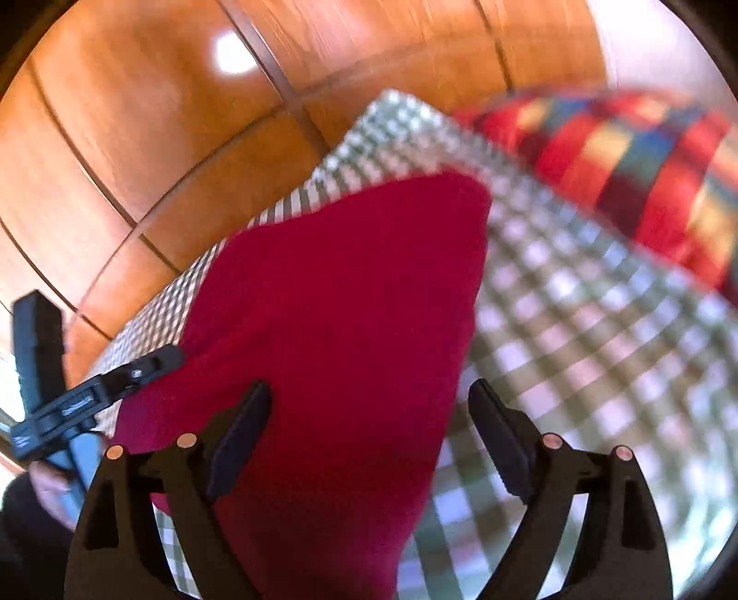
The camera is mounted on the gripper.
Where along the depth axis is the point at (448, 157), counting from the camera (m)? 0.267 m
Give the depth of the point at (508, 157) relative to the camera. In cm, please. 21.9 cm
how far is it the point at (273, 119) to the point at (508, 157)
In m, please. 0.366 m
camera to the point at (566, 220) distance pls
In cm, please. 15.0 cm
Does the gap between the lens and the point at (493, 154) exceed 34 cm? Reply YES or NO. NO
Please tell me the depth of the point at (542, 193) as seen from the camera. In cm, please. 17.5 cm
